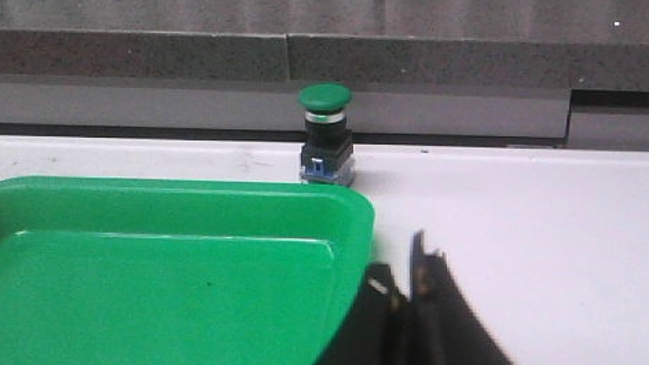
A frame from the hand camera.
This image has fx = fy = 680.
Robot self-check: advance 33in in gripper direction; still short of the green button seen at x=326, y=132? Answer yes or no. It may not be in the frame, in which case answer absent. Answer: No
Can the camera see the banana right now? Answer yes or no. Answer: No
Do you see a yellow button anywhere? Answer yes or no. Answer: No
